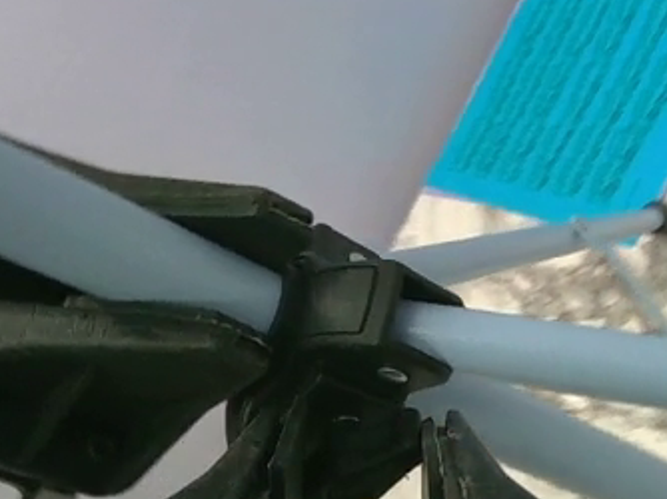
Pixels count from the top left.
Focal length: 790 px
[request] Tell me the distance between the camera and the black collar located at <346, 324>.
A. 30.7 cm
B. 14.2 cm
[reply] B.
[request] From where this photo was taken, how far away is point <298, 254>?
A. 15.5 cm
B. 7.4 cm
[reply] A.
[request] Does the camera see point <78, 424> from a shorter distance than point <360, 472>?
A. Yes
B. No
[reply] B.
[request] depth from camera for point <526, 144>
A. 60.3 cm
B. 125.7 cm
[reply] A.
